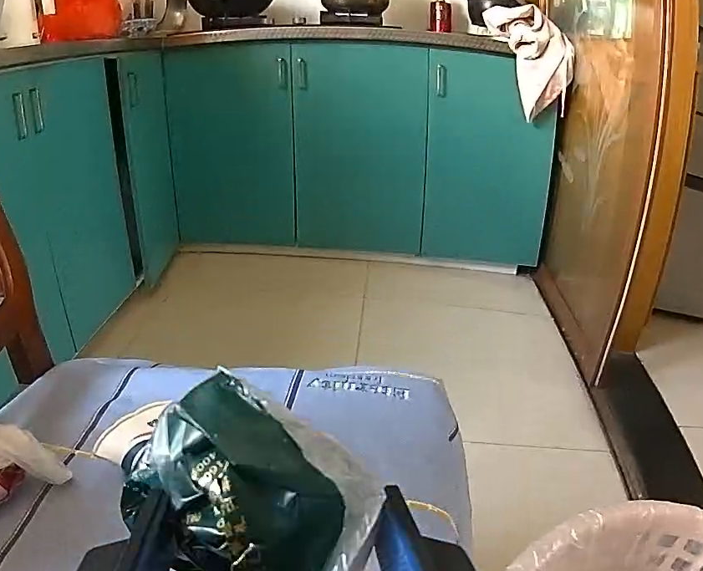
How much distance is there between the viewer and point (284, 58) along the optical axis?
1.468m

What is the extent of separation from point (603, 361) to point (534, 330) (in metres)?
0.301

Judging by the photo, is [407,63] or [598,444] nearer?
[598,444]

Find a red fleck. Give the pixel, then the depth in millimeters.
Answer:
(12, 478), 293 millimeters

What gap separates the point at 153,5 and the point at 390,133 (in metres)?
1.046

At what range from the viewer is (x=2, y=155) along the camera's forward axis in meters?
0.791

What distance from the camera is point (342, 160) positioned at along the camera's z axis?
1.600 m

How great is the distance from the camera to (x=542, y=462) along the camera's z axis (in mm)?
954

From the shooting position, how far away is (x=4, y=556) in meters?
0.253

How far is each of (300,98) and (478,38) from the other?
1.900 feet

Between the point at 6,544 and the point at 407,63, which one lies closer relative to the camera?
the point at 6,544

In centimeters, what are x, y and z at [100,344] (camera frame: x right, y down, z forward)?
(-65.8, 14.0, 123.8)

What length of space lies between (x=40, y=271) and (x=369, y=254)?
3.497ft

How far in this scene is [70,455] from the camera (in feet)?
1.147

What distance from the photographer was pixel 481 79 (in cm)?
145.5

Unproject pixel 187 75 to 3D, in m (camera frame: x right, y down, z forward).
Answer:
(-0.491, -0.686, 1.491)

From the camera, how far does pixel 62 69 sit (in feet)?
3.122

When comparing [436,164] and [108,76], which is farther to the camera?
[436,164]
